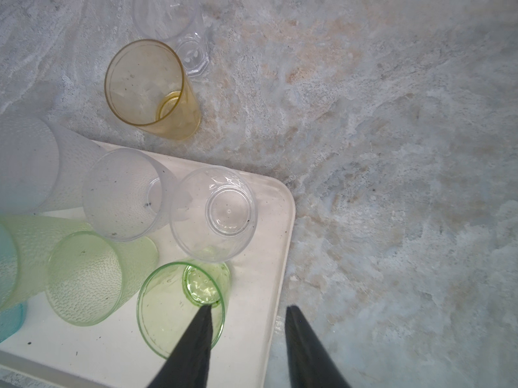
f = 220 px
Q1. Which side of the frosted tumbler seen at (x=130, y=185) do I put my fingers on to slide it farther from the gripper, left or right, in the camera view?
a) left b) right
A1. b)

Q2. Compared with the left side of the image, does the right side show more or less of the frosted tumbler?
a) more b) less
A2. b)

